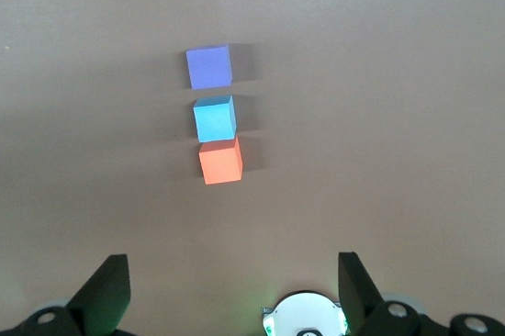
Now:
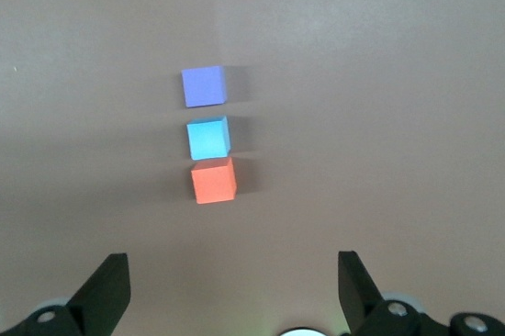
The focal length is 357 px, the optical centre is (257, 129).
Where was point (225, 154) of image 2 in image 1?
[232, 136]
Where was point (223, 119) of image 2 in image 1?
[230, 101]
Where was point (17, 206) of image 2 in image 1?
[23, 186]
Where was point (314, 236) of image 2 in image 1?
[319, 210]
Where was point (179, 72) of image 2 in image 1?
[183, 52]
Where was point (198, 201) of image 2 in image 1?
[206, 182]
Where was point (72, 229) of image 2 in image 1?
[81, 207]
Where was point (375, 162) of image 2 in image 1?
[382, 140]
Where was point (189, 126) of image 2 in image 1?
[195, 108]
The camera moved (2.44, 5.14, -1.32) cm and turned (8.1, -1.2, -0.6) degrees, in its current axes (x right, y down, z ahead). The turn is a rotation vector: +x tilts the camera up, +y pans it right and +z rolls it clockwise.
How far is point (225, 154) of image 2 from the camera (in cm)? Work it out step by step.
Same point in image 1: (232, 136)
Lens distortion: small
With the camera's turn undone = (232, 136) rotated by (-8.1, 1.2, 0.6) degrees = (239, 187)
Shift in y = 187 − 154 = 33 px
Pixels from centre = 187 − 129 = 58 px
Depth = (focal length × move down − pixels from centre × move ahead) ÷ shift = (357 × 5.14 − 58 × (-1.32)) ÷ 33 = (1834.98 − (-76.56)) ÷ 33 = 1911.54 ÷ 33 = 57.9 cm
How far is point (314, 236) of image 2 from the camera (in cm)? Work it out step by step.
Same point in image 1: (319, 210)
Lens distortion: small
With the camera's turn undone = (319, 210) rotated by (-8.1, 1.2, 0.6) degrees = (328, 266)
Shift in y = 266 − 236 = 30 px
Pixels from centre = 266 − 129 = 137 px
Depth = (focal length × move down − pixels from centre × move ahead) ÷ shift = (357 × 5.14 − 137 × (-1.32)) ÷ 30 = (1834.98 − (-180.84)) ÷ 30 = 2015.82 ÷ 30 = 67.2 cm
